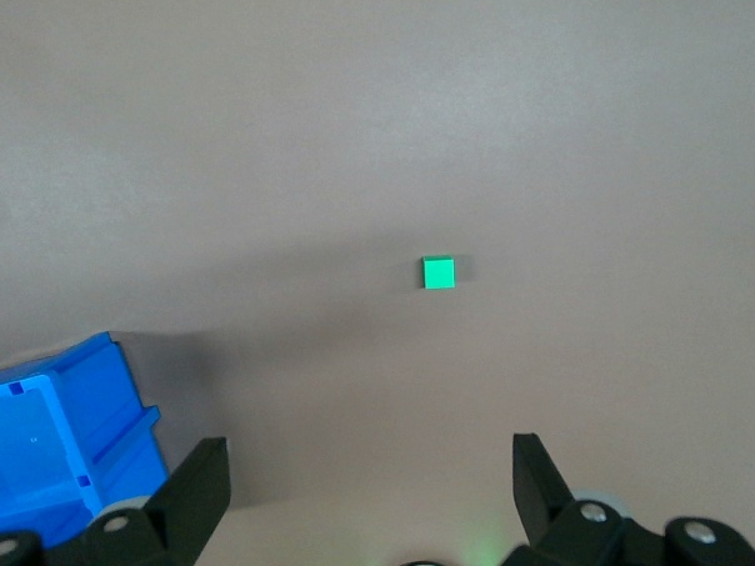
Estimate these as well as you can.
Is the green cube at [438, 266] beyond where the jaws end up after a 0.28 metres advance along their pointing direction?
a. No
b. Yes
b.
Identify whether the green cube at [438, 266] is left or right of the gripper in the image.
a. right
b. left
a.
